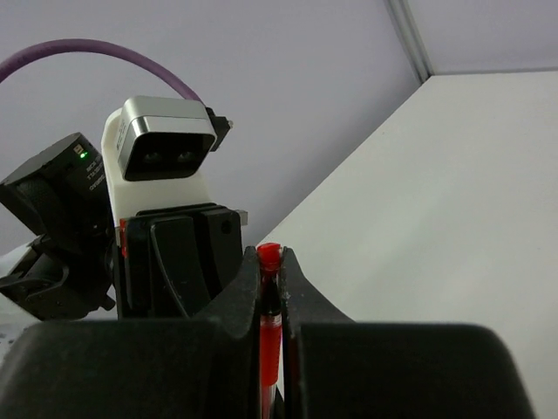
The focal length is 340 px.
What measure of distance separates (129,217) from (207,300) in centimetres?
5.7

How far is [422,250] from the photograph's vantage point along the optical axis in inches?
18.46

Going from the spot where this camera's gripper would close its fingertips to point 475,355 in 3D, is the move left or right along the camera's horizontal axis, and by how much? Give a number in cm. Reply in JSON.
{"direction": "right", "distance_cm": 2.1}

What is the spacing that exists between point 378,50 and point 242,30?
1.047 feet

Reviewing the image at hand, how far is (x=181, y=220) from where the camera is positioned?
173 millimetres

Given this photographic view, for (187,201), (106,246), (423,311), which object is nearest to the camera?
(187,201)

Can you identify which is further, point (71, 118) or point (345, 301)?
point (71, 118)

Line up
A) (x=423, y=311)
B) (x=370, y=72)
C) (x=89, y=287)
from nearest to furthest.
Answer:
1. (x=89, y=287)
2. (x=423, y=311)
3. (x=370, y=72)

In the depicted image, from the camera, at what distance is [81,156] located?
21.8 centimetres

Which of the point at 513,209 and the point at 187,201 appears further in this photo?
the point at 513,209

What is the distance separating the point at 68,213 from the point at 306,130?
1.935 ft

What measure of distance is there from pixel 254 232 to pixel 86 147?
0.56 metres

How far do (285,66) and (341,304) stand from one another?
18.57 inches

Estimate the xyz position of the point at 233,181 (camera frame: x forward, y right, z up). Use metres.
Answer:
(0.713, -0.092, 0.061)

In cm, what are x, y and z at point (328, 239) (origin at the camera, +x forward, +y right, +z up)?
(59.7, 8.9, -5.1)

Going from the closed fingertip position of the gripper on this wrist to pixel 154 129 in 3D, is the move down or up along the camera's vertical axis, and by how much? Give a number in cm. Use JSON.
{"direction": "up", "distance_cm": 5.7}

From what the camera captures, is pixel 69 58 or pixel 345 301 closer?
pixel 345 301

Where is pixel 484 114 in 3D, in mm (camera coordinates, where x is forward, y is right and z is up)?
(585, 359, 165)

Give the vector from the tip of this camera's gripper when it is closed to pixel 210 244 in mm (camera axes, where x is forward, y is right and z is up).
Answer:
(33, -34, 2)

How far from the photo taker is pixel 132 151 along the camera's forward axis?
156mm

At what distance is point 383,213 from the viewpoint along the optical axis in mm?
562

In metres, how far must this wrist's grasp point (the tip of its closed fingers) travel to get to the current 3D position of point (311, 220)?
0.52

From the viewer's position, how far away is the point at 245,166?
714 millimetres

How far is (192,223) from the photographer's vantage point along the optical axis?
6.97 inches

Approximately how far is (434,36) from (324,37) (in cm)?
24.3

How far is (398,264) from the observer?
1.555 feet

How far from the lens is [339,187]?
2.244 ft
